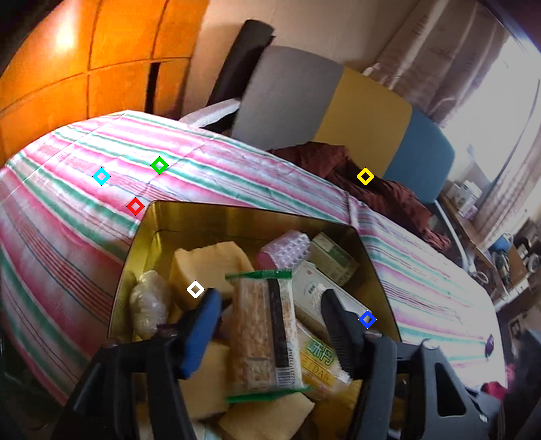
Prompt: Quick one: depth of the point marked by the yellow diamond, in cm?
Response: 56

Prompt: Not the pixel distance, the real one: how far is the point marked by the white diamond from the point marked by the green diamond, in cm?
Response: 28

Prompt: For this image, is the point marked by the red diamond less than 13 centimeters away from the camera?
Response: Nope.

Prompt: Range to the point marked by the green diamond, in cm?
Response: 33

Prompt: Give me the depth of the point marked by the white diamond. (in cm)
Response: 16

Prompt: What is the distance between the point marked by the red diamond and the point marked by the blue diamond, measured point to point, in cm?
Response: 33

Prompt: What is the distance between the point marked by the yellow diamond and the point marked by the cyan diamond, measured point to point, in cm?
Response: 66

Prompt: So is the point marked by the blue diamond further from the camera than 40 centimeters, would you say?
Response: Nope.

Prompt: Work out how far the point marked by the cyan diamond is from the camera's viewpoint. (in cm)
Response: 27

